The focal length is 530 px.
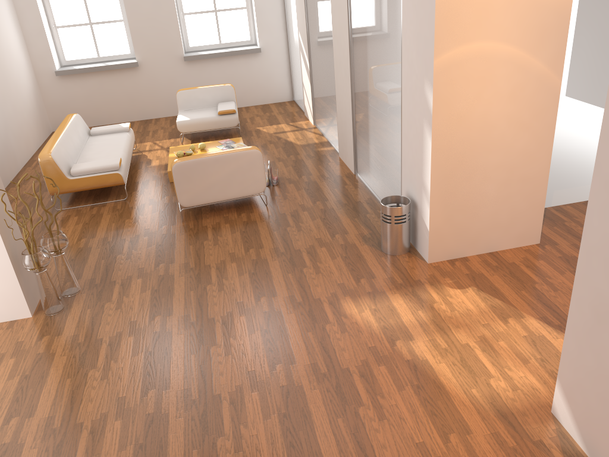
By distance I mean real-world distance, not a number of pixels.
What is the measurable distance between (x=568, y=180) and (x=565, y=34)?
14.7 ft

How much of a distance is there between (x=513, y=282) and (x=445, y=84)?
156 centimetres

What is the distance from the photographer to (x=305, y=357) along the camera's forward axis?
3.41m

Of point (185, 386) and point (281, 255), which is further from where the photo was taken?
point (281, 255)

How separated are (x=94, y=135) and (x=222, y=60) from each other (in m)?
2.93

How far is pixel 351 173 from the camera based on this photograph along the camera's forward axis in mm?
6254

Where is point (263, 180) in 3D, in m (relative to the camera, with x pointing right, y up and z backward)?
(-0.43, 0.50, -5.43)

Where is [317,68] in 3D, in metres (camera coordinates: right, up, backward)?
(0.19, 2.22, -7.32)

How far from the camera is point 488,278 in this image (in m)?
4.05

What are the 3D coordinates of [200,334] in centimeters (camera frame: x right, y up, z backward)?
(-73, -75, -373)

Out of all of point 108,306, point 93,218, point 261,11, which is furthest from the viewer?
point 261,11

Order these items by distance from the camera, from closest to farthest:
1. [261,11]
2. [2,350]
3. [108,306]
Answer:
[2,350] < [108,306] < [261,11]

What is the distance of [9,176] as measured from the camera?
6.99 metres

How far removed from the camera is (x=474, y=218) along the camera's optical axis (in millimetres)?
4216

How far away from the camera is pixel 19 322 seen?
4.04m

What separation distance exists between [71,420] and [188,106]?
597 centimetres

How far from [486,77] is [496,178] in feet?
2.62

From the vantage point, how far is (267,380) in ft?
10.7

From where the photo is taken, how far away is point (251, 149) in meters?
5.27

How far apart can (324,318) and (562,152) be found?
6.67 meters

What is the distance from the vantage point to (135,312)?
13.2 feet

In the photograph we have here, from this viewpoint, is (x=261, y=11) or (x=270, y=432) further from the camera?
(x=261, y=11)

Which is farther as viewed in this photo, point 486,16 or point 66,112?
point 66,112
